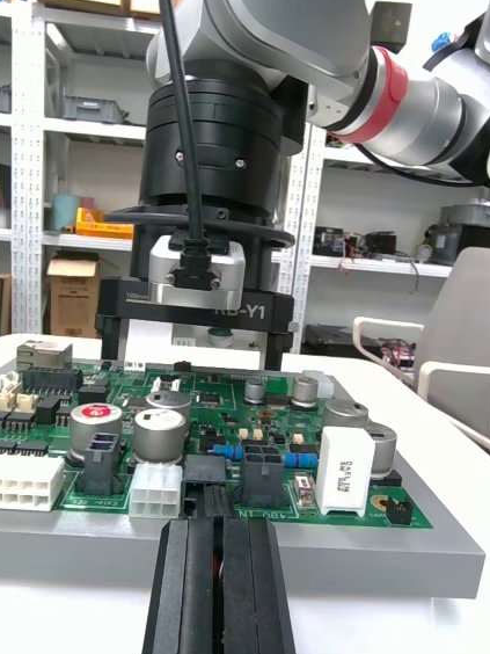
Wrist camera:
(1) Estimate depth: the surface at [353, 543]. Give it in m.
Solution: From the lens, the surface at [353, 543] is about 0.136 metres away.
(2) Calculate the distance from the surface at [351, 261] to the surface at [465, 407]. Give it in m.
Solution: From the surface at [351, 261] to the surface at [465, 407] it is 1.443 metres.
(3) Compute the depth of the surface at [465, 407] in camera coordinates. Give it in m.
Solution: The estimated depth of the surface at [465, 407] from the camera is 1.230 metres.
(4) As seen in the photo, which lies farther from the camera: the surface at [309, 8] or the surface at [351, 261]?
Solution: When the surface at [309, 8] and the surface at [351, 261] are compared by camera distance, the farther is the surface at [351, 261].
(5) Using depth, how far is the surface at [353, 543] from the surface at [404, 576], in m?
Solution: Between the surface at [353, 543] and the surface at [404, 576], the distance is 0.018 metres.
